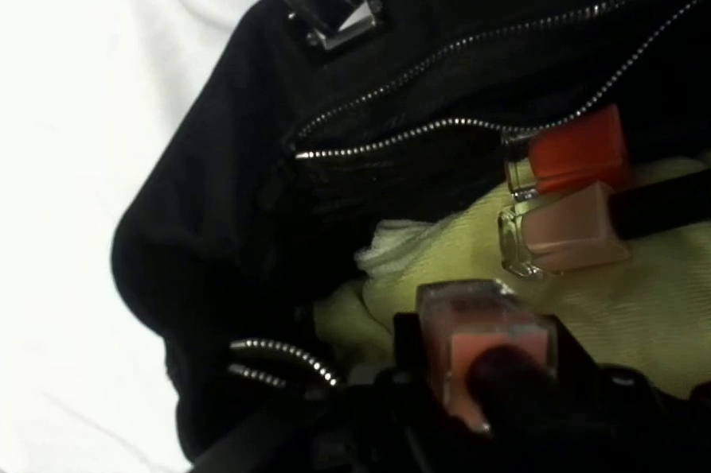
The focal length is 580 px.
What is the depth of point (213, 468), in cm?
9.6
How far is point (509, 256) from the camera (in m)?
0.237
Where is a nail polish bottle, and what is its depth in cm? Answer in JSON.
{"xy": [564, 236], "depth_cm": 21.6}
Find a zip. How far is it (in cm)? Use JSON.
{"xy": [444, 122], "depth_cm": 18.8}
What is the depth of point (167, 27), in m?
0.274
